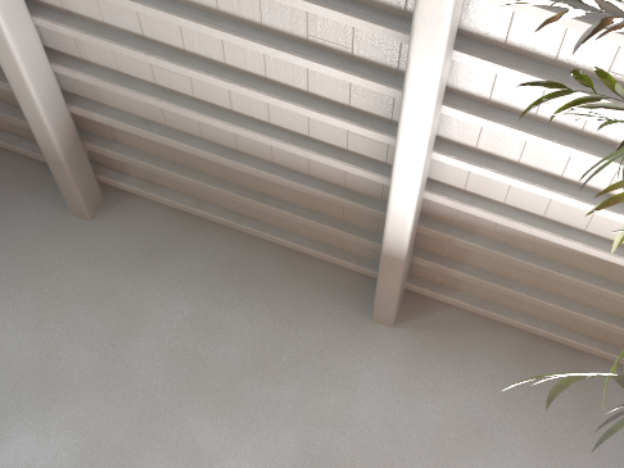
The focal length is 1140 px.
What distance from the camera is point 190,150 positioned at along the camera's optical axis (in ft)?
20.3

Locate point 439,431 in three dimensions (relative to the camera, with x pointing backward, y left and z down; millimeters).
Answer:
(-6666, -753, 1164)

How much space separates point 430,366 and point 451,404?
0.26 metres

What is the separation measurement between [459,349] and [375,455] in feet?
2.72

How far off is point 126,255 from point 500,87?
127 inches

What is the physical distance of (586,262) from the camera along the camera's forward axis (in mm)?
5752

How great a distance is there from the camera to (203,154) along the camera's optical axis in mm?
6157

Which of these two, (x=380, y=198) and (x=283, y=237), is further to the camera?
(x=283, y=237)

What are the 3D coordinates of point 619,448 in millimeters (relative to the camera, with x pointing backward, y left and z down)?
(-6617, -1813, 1265)

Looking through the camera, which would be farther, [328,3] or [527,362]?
[527,362]

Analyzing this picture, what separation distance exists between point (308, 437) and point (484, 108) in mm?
2660

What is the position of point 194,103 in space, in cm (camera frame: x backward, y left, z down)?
(-577, 59, -66)

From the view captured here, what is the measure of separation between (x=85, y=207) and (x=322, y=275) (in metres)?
1.50

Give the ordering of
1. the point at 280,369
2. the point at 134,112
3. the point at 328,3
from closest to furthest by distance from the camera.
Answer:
the point at 328,3 → the point at 134,112 → the point at 280,369

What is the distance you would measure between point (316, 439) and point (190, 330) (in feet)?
3.33

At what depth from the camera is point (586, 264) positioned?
19.0 feet

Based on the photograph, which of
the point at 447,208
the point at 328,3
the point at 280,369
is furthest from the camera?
the point at 280,369

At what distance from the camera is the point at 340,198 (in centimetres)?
602

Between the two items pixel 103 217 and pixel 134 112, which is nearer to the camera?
pixel 134 112

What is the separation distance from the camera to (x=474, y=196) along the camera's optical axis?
18.2 ft

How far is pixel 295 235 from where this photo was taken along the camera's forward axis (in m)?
6.87

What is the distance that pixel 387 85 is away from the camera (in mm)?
4823

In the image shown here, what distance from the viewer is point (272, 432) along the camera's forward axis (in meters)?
6.67
